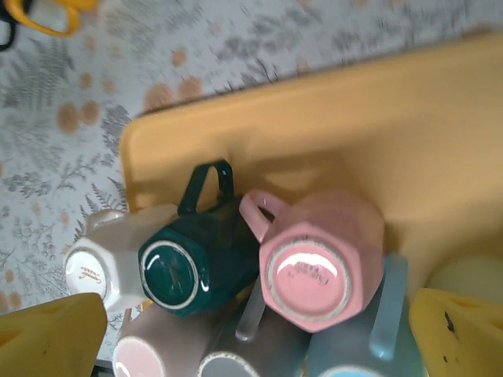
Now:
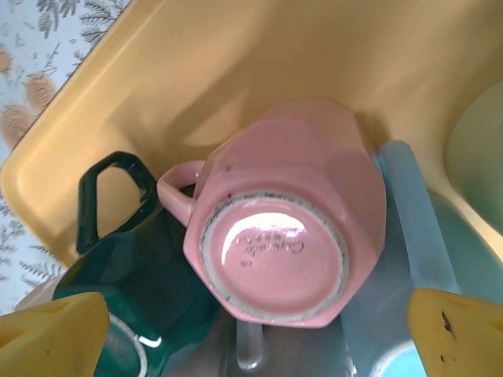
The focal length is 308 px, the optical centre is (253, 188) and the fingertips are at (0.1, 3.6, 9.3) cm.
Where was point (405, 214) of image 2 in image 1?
[384, 298]
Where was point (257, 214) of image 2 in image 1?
[314, 254]
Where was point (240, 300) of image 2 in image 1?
[275, 292]
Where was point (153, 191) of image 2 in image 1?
[229, 197]
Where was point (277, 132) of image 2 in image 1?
[342, 217]
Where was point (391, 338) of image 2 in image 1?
[342, 362]
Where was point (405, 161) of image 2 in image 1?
[400, 270]
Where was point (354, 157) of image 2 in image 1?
[375, 251]
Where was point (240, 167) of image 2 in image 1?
[318, 225]
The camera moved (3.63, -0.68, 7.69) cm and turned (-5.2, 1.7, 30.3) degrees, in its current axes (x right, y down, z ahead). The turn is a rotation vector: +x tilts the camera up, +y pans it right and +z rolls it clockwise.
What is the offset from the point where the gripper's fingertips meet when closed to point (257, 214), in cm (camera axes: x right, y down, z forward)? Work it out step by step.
Same point in image 1: (314, 254)
Lens distortion: small
Without the rotation = (314, 254) rotated by (5.2, -1.7, -30.3) degrees = (322, 190)
Parallax in x = 322 - 257 = 65 px
Pixels from centre = 322 - 253 = 69 px
Depth = (focal length * move right - pixels from centre * move ahead) / parallax = (308 * 3.63 - 69 * 7.69) / 65 = (1118.04 - 530.61) / 65 = 587.43 / 65 = 9.0 cm
Right of the camera = (x - centre x) * depth / focal length = (257 - 253) * 9.0 / 308 = 0.1 cm
Down from the camera = (y - centre y) * depth / focal length = (214 - 188) * 9.0 / 308 = 0.8 cm
Offset = (right, down, depth) - fingertips = (0.1, 0.8, 9.0) - (0.1, 3.6, 9.3) = (0.0, -2.8, -0.3) cm
Between the fingers? no
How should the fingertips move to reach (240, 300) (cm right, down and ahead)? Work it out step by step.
Same point in image 1: (275, 292)
Lens distortion: small
Without the rotation = (275, 292) rotated by (5.2, -1.7, -30.3) degrees = (307, 241)
Parallax in x = 307 - 240 = 67 px
Pixels from centre = 307 - 253 = 54 px
Depth = (focal length * move right - pixels from centre * move ahead) / parallax = (308 * 3.63 - 54 * 7.69) / 67 = (1118.04 - 415.26) / 67 = 702.78 / 67 = 10.5 cm
Right of the camera = (x - centre x) * depth / focal length = (240 - 253) * 10.5 / 308 = -0.4 cm
Down from the camera = (y - centre y) * depth / focal length = (300 - 188) * 10.5 / 308 = 3.8 cm
Offset = (right, down, depth) - fingertips = (-0.4, 3.8, 10.5) - (0.1, 3.6, 9.3) = (-0.5, 0.2, 1.2) cm
Between the fingers? maybe
